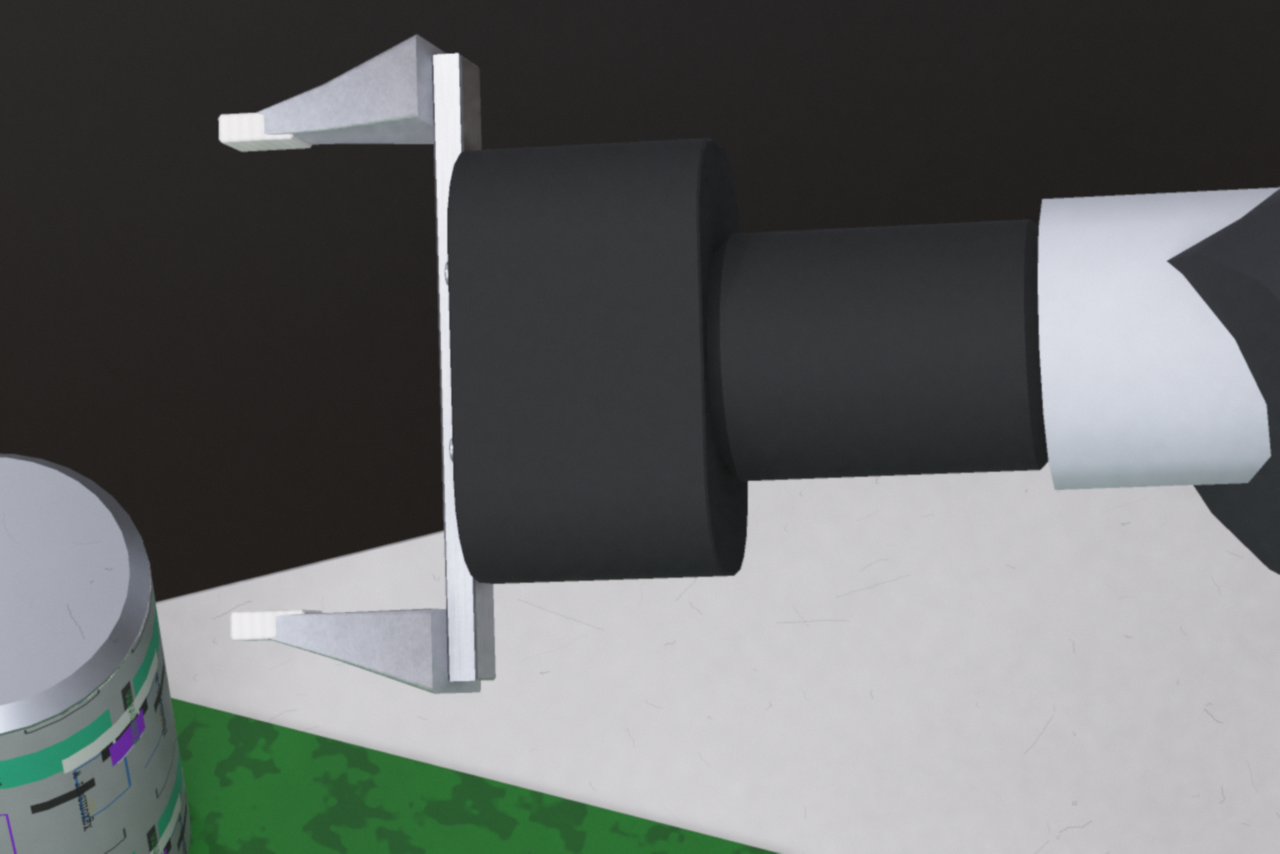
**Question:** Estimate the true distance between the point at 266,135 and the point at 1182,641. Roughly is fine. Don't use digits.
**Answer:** Three hundred one millimetres

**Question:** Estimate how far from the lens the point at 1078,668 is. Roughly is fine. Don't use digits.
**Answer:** One thousand nine millimetres

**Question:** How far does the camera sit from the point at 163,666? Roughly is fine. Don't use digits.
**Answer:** Nine hundred seventeen millimetres

